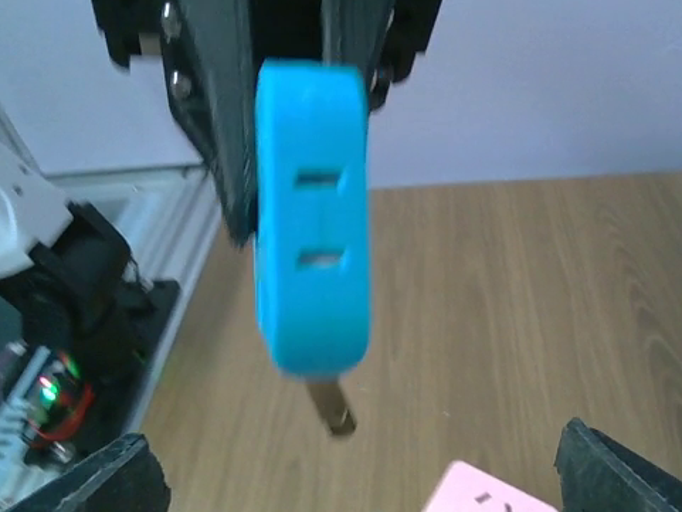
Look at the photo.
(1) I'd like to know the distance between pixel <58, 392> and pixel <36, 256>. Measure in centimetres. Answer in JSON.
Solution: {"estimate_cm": 14.3}
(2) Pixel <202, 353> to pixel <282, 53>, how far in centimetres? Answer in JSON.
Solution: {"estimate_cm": 36.6}
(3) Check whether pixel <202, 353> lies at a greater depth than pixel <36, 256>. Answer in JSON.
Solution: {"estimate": true}
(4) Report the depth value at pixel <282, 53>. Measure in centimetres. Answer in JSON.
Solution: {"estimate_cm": 17.6}
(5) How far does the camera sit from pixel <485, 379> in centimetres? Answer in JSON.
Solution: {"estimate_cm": 42.9}
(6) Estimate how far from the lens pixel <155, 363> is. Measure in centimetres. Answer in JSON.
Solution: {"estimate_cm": 49.1}
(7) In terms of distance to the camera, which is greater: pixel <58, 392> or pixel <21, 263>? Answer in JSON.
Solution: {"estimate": "pixel <58, 392>"}
